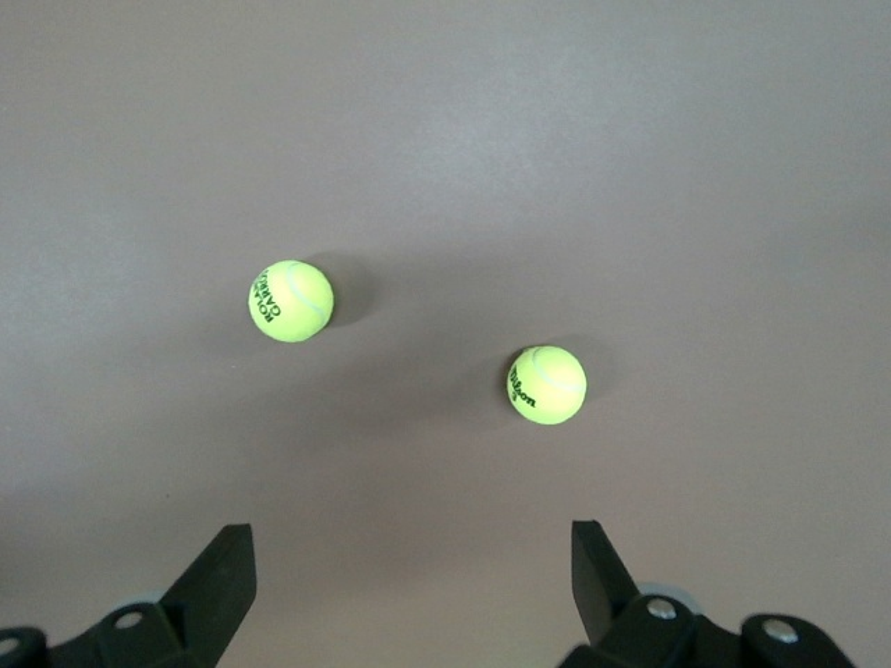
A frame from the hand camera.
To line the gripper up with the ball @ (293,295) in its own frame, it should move 10.9cm left and 6.1cm up.
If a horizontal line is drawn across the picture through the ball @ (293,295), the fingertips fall below it.
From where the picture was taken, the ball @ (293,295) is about 42.3cm away.
